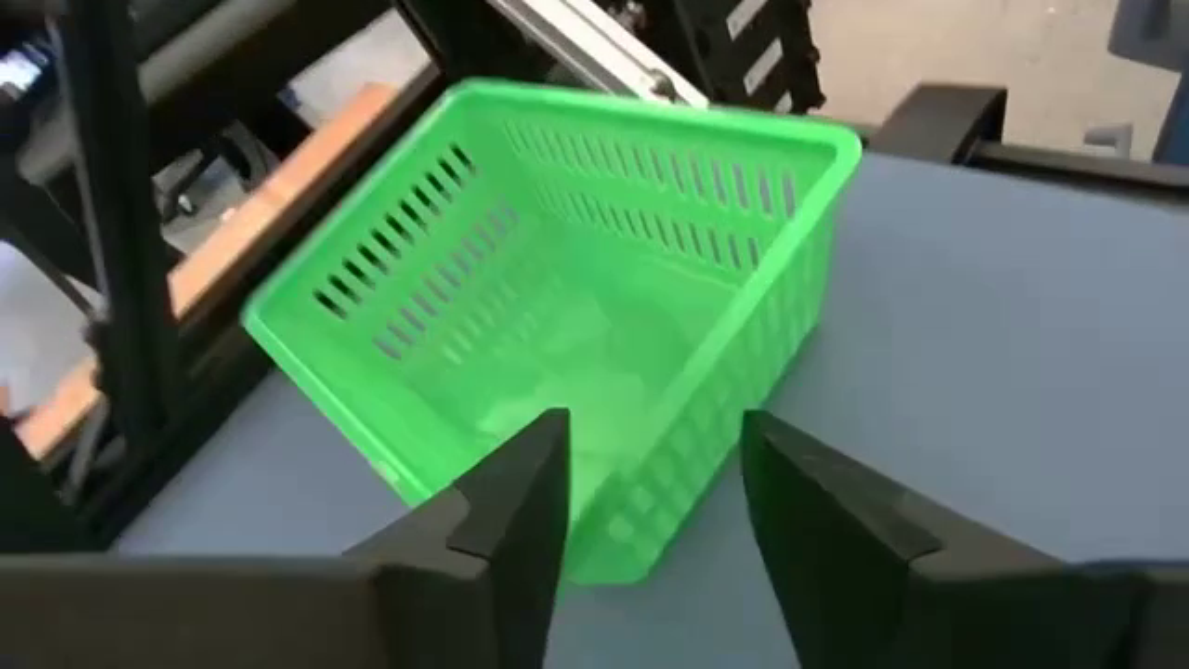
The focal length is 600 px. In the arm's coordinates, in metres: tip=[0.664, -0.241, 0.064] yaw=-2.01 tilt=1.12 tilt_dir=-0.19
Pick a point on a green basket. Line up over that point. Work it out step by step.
Green basket: pixel (567, 259)
Going straight down, the gripper lands at: (655, 444)
Error right in the picture ≈ -0.040 m
Error up in the picture ≈ 0.104 m
Picture right, in the arm's axes = (cos(yaw), sin(yaw)) = (cos(-2.01), sin(-2.01)) = (-0.425, -0.905)
Picture up, in the arm's axes = (-sin(yaw), cos(yaw)) = (0.905, -0.425)
Move = error right × picture right + error up × picture up = -0.040 × (-0.425, -0.905) + 0.104 × (0.905, -0.425) = (0.111, -0.008) m
Goal = tip + move = (0.664, -0.241) + (0.111, -0.008) = (0.775, -0.249) m
Distance to move = √(0.111² + (-0.008)²) = 0.111 m
Lined up already (within 0.02 m)? 0.111 ≥ 0.02, so no
